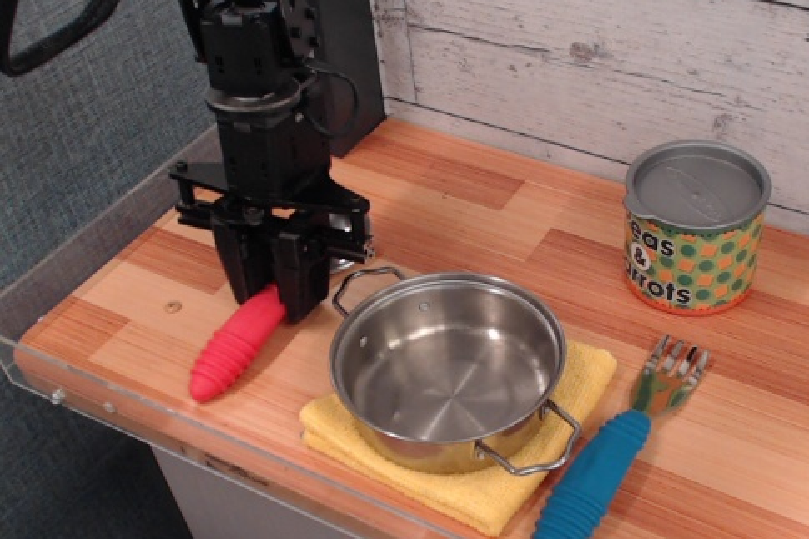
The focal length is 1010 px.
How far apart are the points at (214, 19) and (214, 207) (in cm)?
10.1
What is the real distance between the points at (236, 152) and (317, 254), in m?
0.058
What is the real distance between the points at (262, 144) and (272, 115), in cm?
1.5
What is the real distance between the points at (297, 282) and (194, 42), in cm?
11.3
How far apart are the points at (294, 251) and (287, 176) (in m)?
0.034
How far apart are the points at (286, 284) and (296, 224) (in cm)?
3.0
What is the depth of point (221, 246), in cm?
47.5
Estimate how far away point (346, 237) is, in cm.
46.1
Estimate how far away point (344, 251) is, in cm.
46.2
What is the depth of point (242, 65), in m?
0.422
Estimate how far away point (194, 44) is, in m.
0.425
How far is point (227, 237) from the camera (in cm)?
47.1
